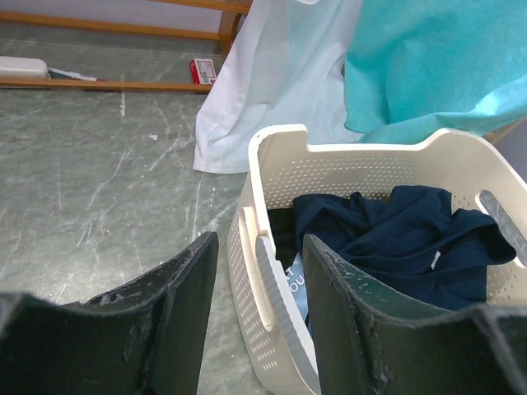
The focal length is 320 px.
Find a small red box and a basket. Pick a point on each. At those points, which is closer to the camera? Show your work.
Small red box: pixel (202, 67), depth ~ 62.3 cm
Basket: pixel (458, 162), depth ~ 47.0 cm
Depths: 47.0 < 62.3
Answer: basket
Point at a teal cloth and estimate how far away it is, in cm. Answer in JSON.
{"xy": [432, 65], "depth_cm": 50.4}
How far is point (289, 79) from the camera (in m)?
0.60
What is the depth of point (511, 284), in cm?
41.8
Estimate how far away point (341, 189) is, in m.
0.49
